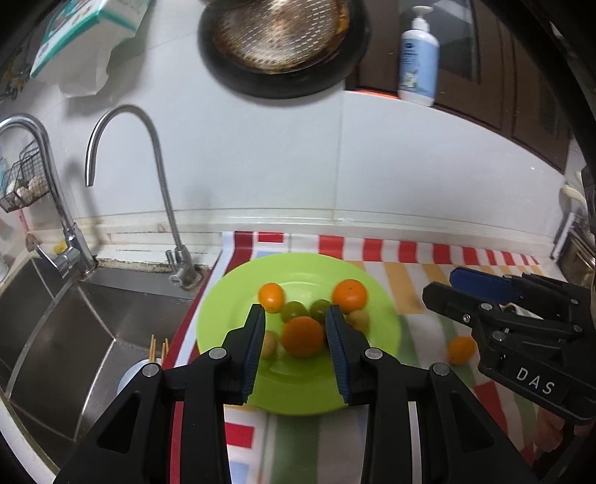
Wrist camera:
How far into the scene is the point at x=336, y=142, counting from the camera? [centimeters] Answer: 29.0 cm
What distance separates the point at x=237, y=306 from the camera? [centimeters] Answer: 25.6 cm
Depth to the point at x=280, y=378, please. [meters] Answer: 0.187 m
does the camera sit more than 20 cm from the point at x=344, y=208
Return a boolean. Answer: true
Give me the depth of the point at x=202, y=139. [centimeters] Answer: 29.0 cm
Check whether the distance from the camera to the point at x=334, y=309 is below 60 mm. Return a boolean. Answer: false
